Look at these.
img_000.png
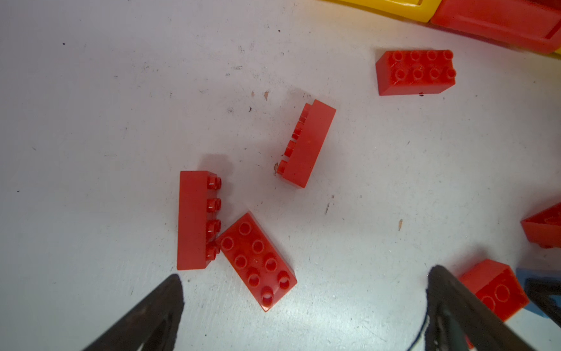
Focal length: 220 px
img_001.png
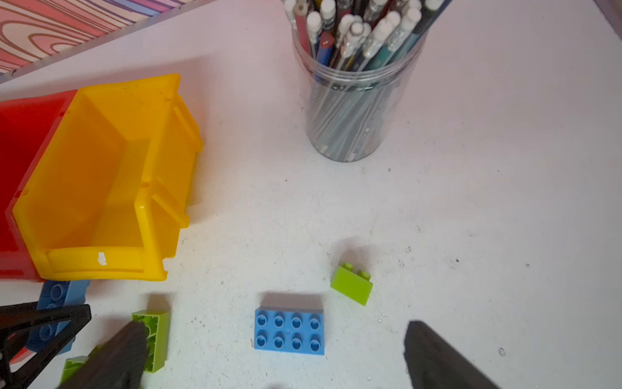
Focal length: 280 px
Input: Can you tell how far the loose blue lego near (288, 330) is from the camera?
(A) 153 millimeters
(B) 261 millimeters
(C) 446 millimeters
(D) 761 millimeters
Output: B
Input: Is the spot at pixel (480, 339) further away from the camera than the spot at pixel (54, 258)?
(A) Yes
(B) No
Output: A
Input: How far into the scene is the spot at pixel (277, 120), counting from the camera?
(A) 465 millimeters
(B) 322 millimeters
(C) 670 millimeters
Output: B
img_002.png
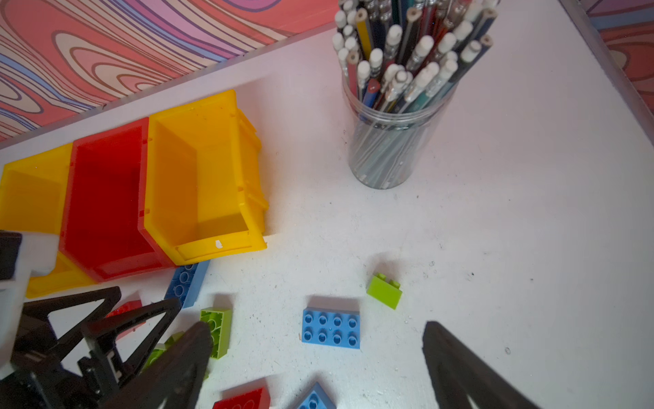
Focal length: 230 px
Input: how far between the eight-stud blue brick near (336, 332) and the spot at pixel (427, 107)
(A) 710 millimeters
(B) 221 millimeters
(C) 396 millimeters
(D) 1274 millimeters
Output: B
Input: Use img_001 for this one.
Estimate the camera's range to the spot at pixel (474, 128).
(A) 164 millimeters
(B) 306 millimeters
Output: B
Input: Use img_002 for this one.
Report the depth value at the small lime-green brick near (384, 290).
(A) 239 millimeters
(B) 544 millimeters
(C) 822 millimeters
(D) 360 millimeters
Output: A
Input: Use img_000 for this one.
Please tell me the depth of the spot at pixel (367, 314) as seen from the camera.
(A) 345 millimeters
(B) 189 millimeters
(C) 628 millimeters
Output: B
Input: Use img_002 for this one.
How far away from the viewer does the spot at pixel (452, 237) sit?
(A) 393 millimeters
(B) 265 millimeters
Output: B
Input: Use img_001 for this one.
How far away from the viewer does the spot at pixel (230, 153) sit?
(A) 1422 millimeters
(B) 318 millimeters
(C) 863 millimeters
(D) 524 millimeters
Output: B
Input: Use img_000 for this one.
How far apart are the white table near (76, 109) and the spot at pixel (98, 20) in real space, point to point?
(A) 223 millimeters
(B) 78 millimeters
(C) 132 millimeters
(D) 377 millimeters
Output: B
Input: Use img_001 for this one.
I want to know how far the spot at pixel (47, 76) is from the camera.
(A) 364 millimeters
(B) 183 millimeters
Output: A
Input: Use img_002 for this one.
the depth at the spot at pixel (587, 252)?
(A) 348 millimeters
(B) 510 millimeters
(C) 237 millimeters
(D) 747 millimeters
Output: C
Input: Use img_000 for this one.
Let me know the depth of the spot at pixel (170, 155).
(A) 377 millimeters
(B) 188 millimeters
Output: B
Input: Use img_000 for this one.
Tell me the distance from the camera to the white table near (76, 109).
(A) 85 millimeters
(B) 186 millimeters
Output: B
